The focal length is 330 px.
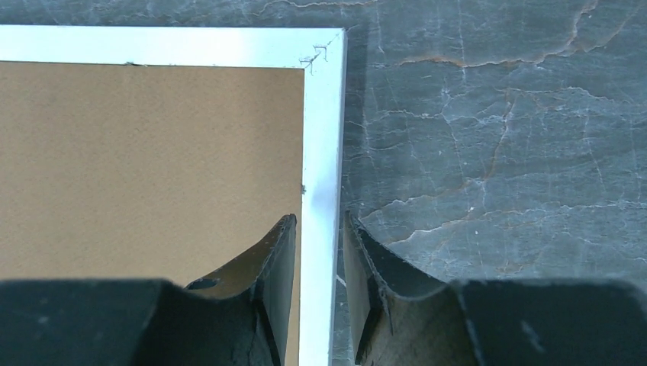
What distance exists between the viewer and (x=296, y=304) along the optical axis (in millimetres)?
205

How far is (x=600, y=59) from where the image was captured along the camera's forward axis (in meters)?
0.158

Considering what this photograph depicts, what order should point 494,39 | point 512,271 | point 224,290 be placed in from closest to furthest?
point 224,290
point 494,39
point 512,271

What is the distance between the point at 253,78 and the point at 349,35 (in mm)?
55

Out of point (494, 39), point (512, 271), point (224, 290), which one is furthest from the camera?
point (512, 271)

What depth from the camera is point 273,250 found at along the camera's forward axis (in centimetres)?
9.9

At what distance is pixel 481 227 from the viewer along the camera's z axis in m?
0.186

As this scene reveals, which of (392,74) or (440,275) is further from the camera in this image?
(440,275)

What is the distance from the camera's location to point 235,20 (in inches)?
6.99

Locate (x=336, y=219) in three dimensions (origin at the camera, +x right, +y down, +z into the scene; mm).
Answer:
(8, 21, 193)

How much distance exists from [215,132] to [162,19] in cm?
7.0

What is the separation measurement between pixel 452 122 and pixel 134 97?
0.176 metres

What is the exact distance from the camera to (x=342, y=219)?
0.643 ft

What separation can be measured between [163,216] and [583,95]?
0.773ft

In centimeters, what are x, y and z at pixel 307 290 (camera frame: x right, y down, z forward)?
(-0.9, 6.5, 20.2)

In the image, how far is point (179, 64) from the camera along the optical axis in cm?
17.6

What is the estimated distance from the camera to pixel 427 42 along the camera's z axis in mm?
167

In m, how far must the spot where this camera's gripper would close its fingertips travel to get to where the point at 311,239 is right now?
0.048

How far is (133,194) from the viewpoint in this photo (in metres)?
0.196

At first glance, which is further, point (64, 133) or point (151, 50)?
point (64, 133)

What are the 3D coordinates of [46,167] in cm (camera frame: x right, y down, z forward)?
(-16.9, -1.0, 20.1)

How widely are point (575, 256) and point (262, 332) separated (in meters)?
0.193

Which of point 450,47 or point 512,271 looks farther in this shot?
point 512,271

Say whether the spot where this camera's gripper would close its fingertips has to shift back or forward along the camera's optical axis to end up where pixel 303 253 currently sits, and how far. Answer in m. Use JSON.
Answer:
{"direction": "forward", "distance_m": 0.047}

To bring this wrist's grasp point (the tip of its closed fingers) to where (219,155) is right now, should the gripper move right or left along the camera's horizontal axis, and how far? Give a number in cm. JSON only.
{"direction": "left", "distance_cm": 5.6}

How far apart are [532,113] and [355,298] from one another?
14.0 cm

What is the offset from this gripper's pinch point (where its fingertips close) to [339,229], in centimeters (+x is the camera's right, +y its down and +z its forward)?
(1.2, 1.0, 4.6)
